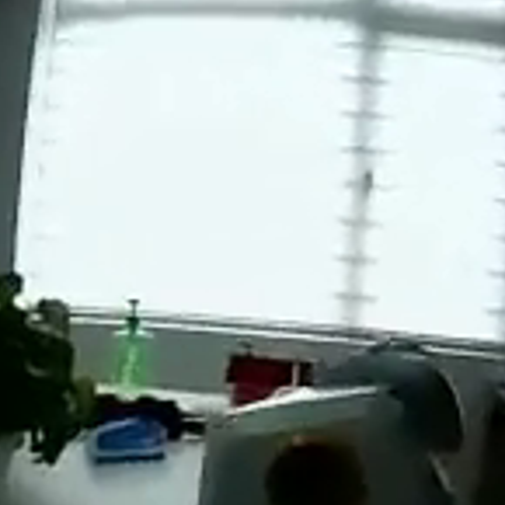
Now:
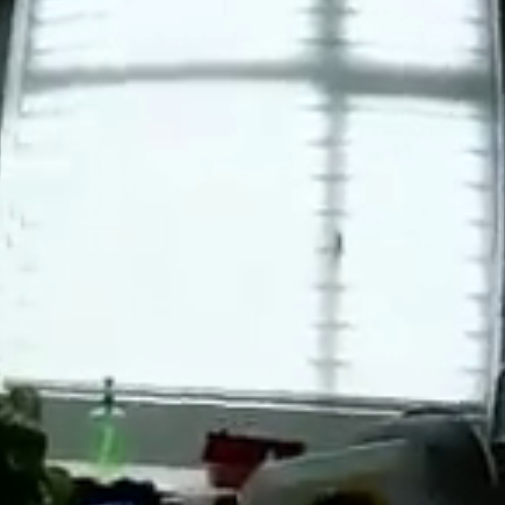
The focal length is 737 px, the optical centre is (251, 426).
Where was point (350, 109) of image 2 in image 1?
[385, 49]
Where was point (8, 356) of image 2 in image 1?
[34, 276]
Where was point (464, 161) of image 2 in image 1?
[497, 105]
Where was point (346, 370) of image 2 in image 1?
[371, 304]
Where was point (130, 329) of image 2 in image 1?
[156, 252]
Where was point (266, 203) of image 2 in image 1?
[297, 137]
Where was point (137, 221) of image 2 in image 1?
[167, 150]
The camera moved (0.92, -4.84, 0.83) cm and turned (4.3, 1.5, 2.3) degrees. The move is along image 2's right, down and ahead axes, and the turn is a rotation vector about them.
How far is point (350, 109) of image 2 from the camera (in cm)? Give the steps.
Match in image 1: (385, 49)
Lens distortion: too large to triangulate
Depth by eye ≈ 237.8 cm
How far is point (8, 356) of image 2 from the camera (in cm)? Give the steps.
Match in image 1: (34, 276)
Lens distortion: too large to triangulate
Depth by eye ≈ 260.3 cm
